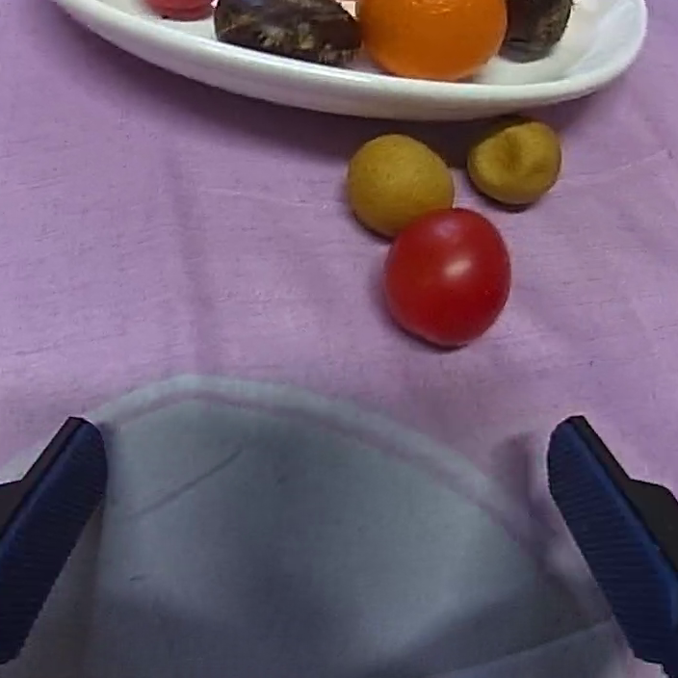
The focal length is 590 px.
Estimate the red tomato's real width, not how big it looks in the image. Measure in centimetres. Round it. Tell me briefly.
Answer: About 3 centimetres across.
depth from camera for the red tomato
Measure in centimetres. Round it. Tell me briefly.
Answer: That's 12 centimetres.
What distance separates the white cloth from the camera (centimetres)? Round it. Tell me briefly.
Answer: Roughly 11 centimetres.
